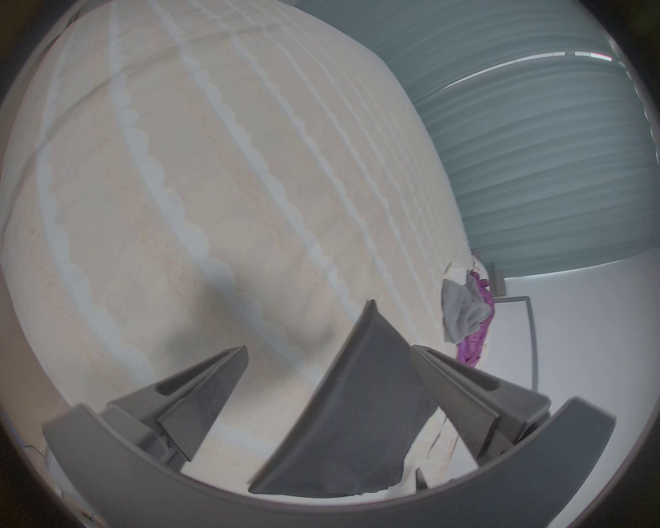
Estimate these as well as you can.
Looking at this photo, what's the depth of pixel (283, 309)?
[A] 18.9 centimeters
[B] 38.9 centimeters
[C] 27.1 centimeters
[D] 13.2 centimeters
D
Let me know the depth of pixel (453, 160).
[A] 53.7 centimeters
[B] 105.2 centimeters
B
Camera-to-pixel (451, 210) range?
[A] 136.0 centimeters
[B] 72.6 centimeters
B
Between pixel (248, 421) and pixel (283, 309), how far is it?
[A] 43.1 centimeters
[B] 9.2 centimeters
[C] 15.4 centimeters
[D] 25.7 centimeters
B
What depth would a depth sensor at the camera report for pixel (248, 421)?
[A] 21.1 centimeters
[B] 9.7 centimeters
B
